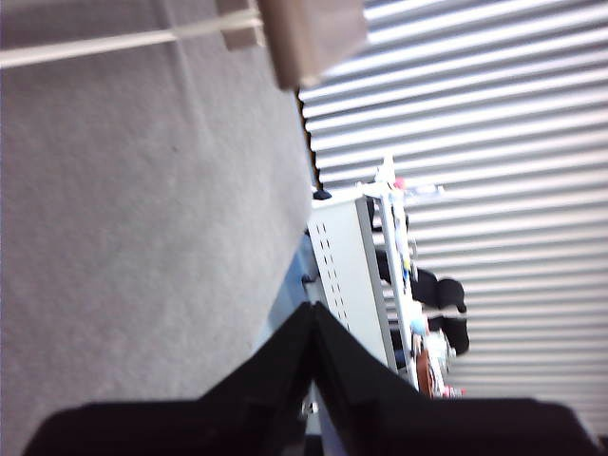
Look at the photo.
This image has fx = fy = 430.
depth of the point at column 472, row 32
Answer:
I'd estimate 240 centimeters.
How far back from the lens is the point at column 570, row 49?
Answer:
The point at column 570, row 49 sits about 233 centimeters away.
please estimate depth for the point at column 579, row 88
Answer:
239 centimeters from the camera.
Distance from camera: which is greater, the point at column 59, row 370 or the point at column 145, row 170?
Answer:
The point at column 145, row 170 is deeper.
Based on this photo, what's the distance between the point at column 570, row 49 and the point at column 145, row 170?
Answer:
Somewhere around 267 centimeters.
